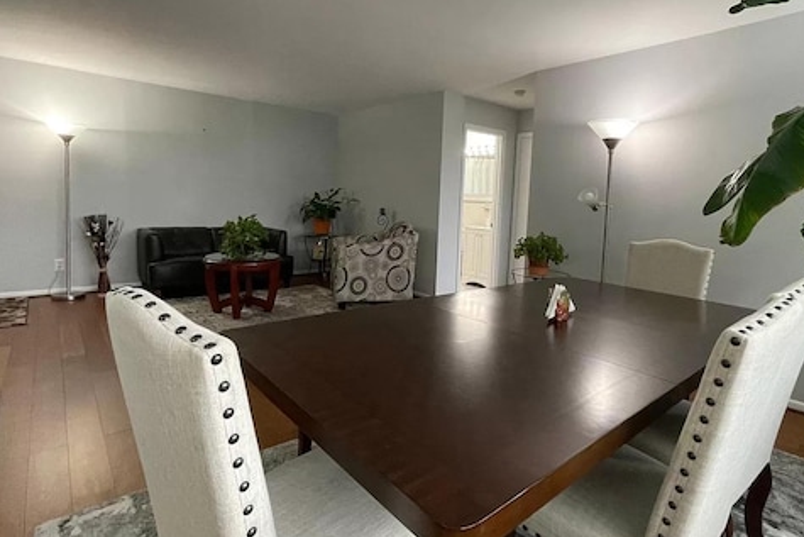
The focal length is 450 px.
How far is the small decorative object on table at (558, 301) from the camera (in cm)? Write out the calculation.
Edges: (559, 283), (559, 323)
Real size ≈ 14.8 cm
Size in pixels = 323 - 283 = 40 px
Distance from the camera = focal length · real size / size in pixels = 450 · 14.8 / 40 = 166.5 cm
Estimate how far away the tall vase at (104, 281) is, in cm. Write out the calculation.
Edges: (106, 262), (106, 294)
Real size ≈ 33.9 cm
Size in pixels = 294 - 262 = 32 px
Distance from the camera = focal length · real size / size in pixels = 450 · 33.9 / 32 = 476.7 cm
